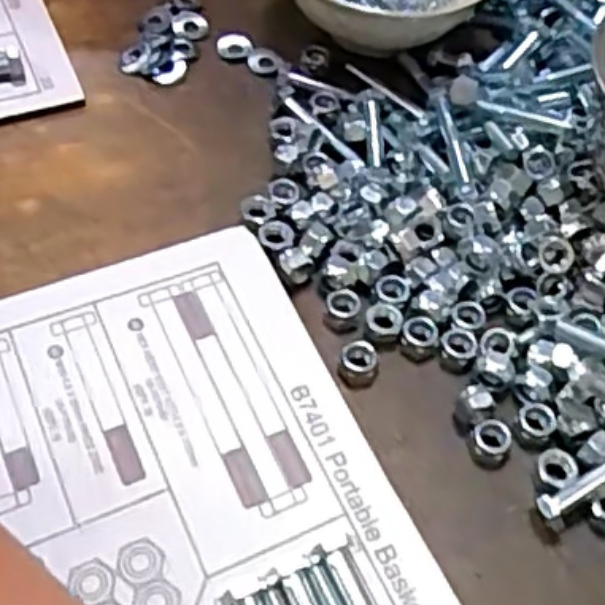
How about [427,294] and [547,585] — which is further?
[427,294]

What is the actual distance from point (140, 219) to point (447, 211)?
0.16 m

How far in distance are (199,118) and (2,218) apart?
0.13 metres

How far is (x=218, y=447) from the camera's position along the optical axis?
1.359ft

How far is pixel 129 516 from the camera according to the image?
15.45 inches

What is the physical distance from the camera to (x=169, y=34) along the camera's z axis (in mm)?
591

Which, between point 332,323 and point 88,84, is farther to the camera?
point 88,84

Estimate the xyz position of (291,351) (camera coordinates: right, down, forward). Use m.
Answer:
(-0.005, 0.023, 0.447)

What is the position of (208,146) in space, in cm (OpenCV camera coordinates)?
(-5.4, -9.1, 54.0)

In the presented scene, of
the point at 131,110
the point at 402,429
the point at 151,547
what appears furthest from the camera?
the point at 131,110

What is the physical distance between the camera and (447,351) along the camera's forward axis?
0.46 m

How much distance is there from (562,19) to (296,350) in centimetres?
30.8

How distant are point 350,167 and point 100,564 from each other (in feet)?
0.80

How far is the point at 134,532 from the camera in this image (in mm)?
388

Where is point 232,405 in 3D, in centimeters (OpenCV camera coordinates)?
(-3.0, 4.5, 42.5)

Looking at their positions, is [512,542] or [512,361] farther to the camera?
[512,361]

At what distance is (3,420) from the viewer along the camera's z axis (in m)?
0.41

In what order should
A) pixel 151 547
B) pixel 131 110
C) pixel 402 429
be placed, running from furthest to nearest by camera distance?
pixel 131 110 > pixel 402 429 > pixel 151 547

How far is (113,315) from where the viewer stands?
1.472 ft

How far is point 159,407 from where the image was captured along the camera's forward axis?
42.4 cm

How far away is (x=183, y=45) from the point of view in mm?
587

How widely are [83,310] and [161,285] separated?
3.8 centimetres

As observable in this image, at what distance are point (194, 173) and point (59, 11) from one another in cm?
16.0
